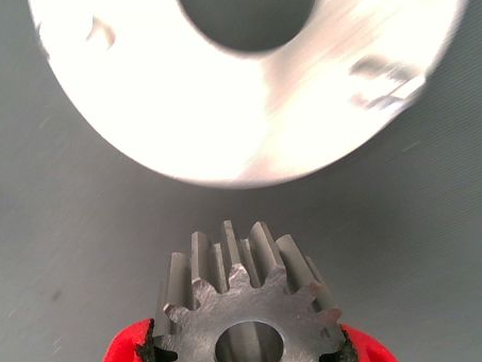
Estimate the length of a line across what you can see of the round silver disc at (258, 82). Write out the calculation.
Physical size ≈ 12.2 cm
Edges: (59, 82), (425, 82)
Apparent size = 425 − 59 = 366 px
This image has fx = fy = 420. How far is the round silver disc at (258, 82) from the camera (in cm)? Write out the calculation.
Distance = focal length × physical size ÷ apparent size = 420 × 12.2 ÷ 366 = 14.0 cm
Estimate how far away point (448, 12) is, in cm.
12.8
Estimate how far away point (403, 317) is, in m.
0.18
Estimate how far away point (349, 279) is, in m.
0.17
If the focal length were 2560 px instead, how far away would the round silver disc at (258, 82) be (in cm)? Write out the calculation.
Distance = focal length × physical size ÷ apparent size = 2560 × 12.2 ÷ 366 = 85.3 cm
